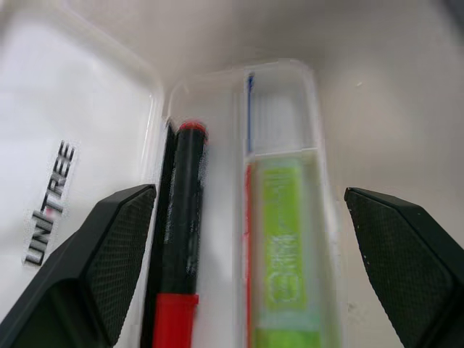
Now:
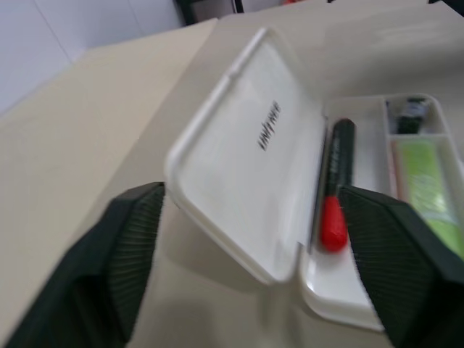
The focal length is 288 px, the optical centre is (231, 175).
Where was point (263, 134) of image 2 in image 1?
[35, 242]
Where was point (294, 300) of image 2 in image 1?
out of view
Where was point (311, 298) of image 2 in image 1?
out of view
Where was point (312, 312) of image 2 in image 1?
out of view
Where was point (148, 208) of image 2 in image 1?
on the gripper
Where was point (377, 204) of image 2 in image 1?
on the gripper
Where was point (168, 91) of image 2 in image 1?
out of view
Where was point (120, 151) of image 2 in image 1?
out of view
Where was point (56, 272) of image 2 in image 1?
on the gripper
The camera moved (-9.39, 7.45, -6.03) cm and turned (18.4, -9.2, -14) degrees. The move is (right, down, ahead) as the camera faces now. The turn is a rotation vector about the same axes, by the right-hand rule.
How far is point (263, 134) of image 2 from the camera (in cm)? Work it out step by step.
In image 1: (35, 242)
Lens distortion: small
With the camera's turn undone = (35, 242) rotated by (-18.4, 9.2, 14) degrees = (60, 290)
Disparity in x = 60 − 263 = -203 px
Pixels from centre = 60 − 231 = -171 px
Depth = (focal length × move right − pixels from centre × move ahead) ÷ disparity = (288 × (-9.39) − (-171) × (-6.03)) ÷ (-203) = (-2704.32 − 1031.13) ÷ (-203) = -3735.45 ÷ (-203) = 18.4 cm
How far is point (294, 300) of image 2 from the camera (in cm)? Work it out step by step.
In image 1: out of view, so can't triangulate
Depth by eye ≈ 15.8 cm
